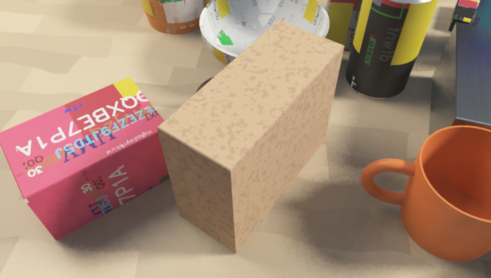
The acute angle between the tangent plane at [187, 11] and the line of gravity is 6°.
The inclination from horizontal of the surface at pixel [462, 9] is 0°.
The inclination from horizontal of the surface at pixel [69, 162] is 0°.
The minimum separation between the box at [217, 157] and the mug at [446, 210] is 5.3 cm.
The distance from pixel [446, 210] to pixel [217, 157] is 16.2 cm.
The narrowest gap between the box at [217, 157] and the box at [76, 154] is 3.0 cm.
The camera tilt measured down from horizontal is 50°.
